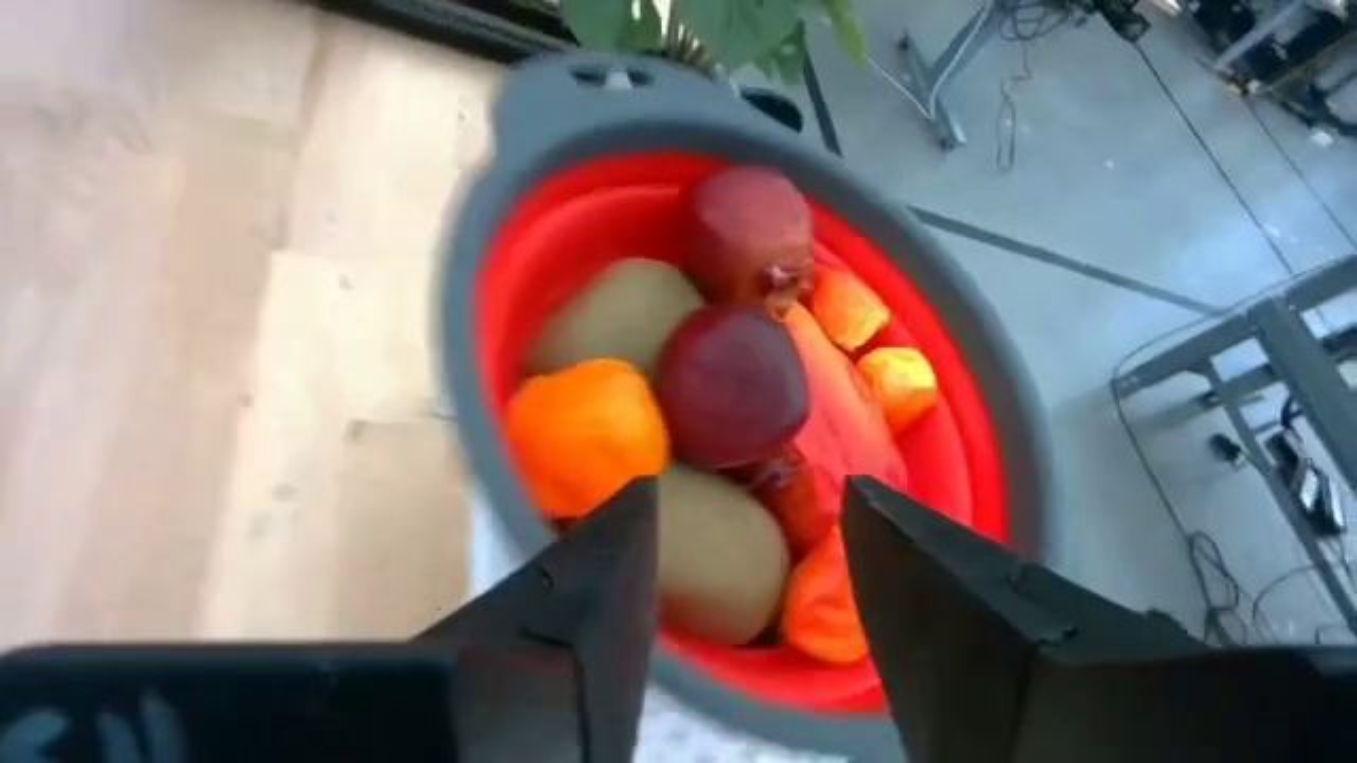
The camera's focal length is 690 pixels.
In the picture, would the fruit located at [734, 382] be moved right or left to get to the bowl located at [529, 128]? Left.
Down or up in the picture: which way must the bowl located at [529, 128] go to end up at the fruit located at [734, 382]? Down.
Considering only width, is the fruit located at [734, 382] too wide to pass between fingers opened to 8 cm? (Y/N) N.
